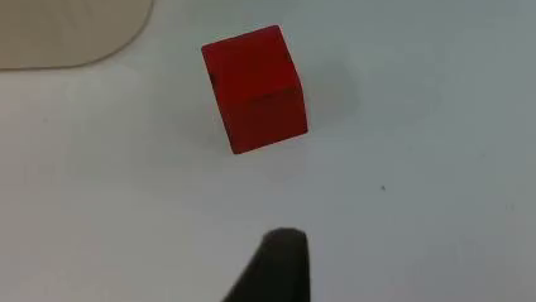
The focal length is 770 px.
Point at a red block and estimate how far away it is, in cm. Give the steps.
Pixel: (257, 89)
Endpoints: (241, 35), (274, 142)
Size in the image = √((274 - 241)² + (142 - 35)²) = 112 px
Actual size ≈ 6.9 cm
Distance from the camera = focal length · actual size / size in the image = 770 · 6.9 / 112 = 47.4 cm
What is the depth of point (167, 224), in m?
0.45
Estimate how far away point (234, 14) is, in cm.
54.7
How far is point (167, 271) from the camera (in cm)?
42.7
